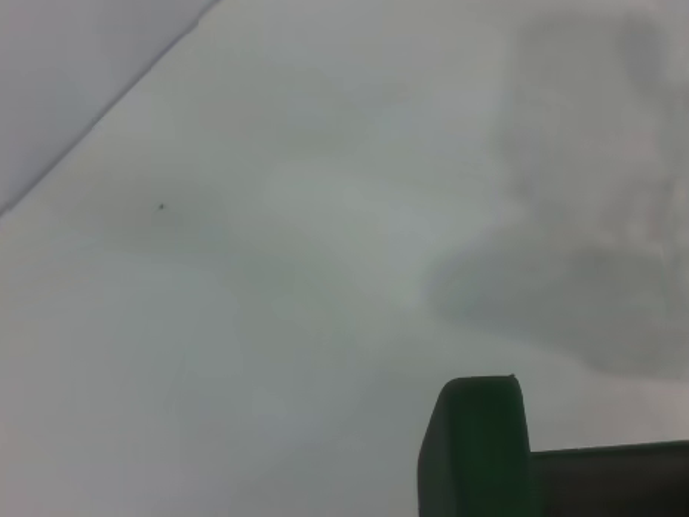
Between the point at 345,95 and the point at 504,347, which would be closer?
the point at 504,347

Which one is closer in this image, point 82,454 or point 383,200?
point 82,454

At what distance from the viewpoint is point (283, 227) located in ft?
1.379

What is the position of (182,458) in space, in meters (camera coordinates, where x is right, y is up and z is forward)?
(-0.065, -0.081, 0.361)

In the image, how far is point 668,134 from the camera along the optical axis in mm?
416

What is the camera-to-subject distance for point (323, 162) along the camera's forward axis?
44.0cm

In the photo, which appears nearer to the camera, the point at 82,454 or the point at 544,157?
the point at 82,454

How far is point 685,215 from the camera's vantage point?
39.1cm

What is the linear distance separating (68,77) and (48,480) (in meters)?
0.197

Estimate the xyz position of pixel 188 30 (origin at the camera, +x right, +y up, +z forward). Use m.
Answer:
(-0.087, 0.127, 0.506)

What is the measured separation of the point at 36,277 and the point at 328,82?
177 mm

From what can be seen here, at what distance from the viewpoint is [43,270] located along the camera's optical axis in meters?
0.428

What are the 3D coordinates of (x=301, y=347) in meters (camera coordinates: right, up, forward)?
(-0.018, -0.038, 0.382)

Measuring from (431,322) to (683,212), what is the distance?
0.115 metres

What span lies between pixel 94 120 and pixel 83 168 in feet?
0.093

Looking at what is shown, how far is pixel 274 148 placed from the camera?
0.449 meters

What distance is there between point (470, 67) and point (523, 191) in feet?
0.273

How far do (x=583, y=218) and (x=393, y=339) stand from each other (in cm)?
9.8

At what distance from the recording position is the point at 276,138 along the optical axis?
1.487 feet

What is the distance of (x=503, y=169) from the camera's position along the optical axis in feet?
1.377

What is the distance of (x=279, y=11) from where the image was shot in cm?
50.7
